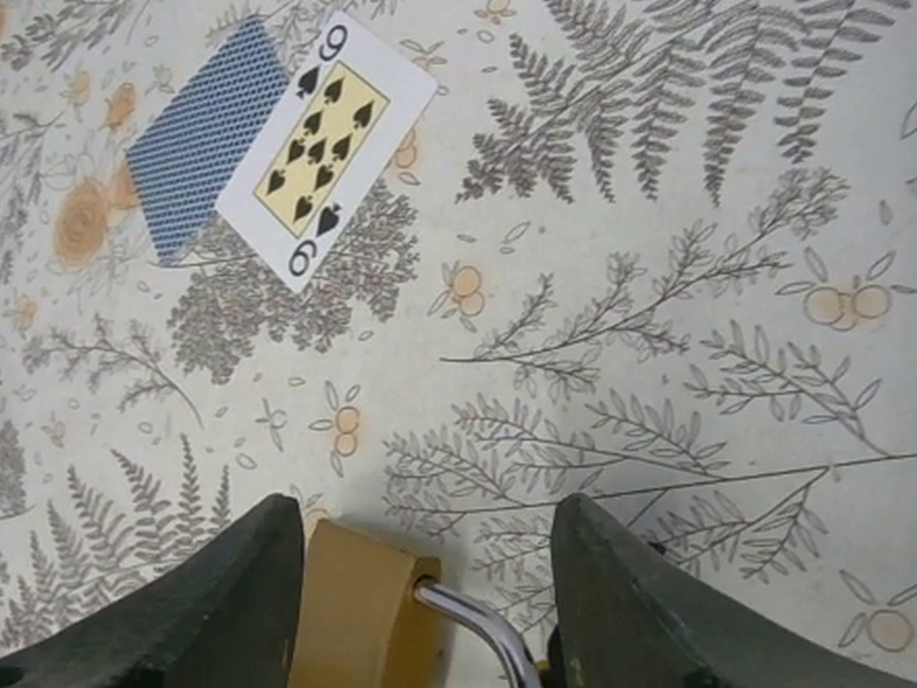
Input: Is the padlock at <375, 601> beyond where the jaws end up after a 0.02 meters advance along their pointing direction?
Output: yes
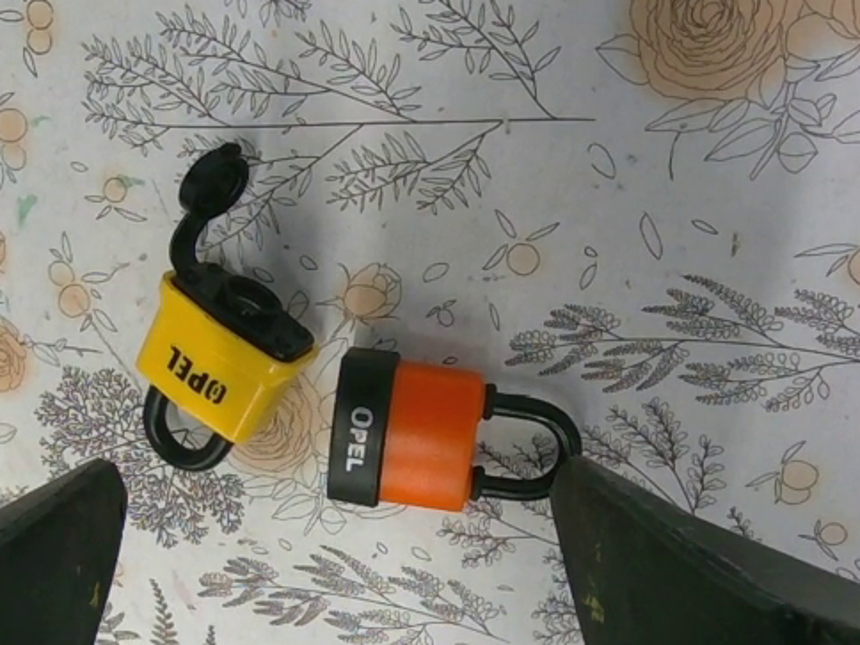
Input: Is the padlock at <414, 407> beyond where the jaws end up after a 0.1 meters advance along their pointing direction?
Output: no
